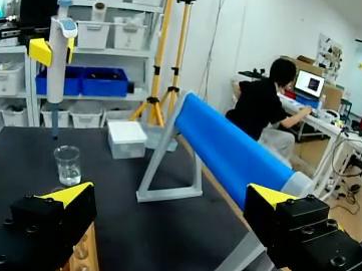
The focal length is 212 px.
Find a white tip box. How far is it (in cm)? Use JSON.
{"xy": [128, 139], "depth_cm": 61.5}
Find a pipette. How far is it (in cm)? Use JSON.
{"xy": [58, 58], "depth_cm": 22.5}
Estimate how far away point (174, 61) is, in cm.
248.4
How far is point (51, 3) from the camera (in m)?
0.26
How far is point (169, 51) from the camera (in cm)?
241.8
